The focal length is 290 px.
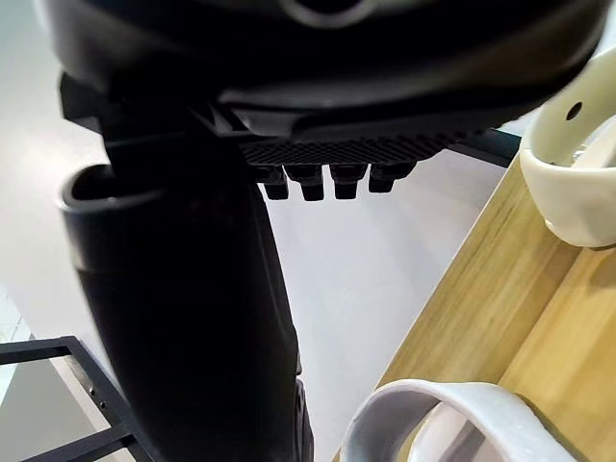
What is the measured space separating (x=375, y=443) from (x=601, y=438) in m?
0.097

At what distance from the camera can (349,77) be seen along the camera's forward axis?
0.046 m

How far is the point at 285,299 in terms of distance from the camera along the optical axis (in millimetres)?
74

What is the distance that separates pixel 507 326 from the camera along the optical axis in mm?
147

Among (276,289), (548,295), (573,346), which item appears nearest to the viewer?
(276,289)

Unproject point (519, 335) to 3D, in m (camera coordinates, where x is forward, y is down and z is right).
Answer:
(0.144, 0.050, 0.102)

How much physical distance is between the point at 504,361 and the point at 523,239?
65mm

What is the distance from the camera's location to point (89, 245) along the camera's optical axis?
0.045 meters

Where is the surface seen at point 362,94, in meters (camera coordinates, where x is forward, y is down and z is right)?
(0.049, -0.024, 0.008)

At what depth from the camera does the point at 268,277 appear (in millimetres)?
62

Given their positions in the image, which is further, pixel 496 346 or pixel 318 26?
pixel 496 346

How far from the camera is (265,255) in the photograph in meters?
0.062

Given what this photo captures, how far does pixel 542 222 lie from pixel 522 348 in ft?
0.222

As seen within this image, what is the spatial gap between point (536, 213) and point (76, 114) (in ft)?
0.627

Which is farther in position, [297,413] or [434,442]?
[434,442]

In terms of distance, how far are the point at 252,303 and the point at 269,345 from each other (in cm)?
1.3

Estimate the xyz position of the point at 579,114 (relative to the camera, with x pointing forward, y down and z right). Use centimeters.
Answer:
(14.0, -5.9, 13.0)

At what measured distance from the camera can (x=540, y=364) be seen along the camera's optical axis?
128 millimetres

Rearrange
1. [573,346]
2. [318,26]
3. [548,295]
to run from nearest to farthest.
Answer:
[318,26] → [573,346] → [548,295]

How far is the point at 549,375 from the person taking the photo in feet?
0.397

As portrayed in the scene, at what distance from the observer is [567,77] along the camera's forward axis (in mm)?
40

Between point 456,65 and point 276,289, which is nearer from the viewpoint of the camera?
point 456,65

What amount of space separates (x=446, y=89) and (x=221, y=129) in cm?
3.9
